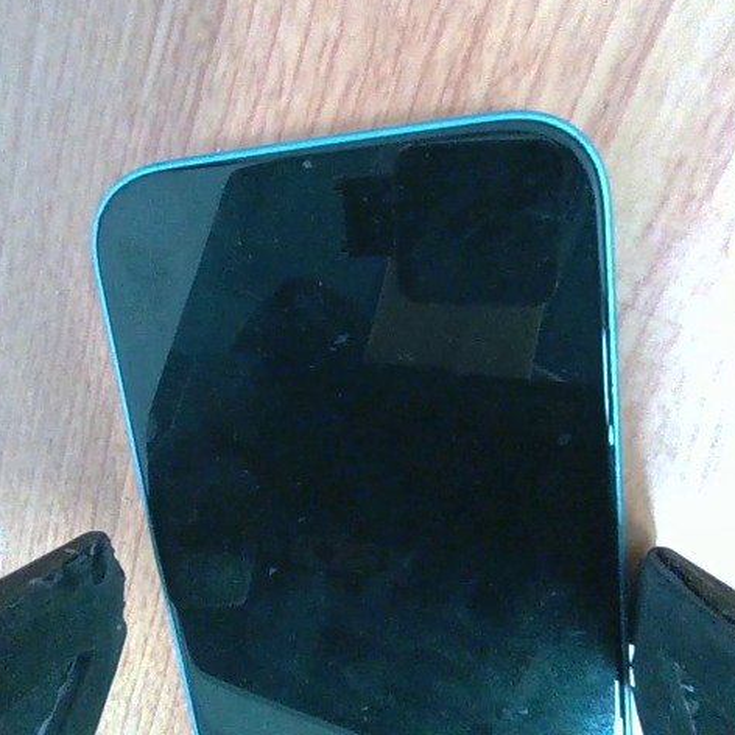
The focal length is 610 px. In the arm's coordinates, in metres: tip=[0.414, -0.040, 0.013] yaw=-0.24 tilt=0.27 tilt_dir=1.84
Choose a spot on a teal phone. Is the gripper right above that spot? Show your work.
Teal phone: pixel (380, 410)
Spot straight below the gripper: (381, 565)
Error right in the picture ≈ 0.000 m
Error up in the picture ≈ 0.026 m
Picture right, in the arm's axes = (cos(yaw), sin(yaw)) = (cos(-0.24), sin(-0.24)) = (0.971, -0.238)
Picture up, in the arm's axes = (-sin(yaw), cos(yaw)) = (0.238, 0.971)
Move = error right * picture right + error up * picture up = 0.000 * (0.971, -0.238) + 0.026 * (0.238, 0.971) = (0.006, 0.025) m
New position = tip + move = (0.414, -0.040) + (0.006, 0.025) = (0.420, -0.015) m
Length of the move = sqrt(0.006^2 + 0.025^2) = 0.026 m
Lined up (within 0.02 m)? 0.026 >= 0.02, so no
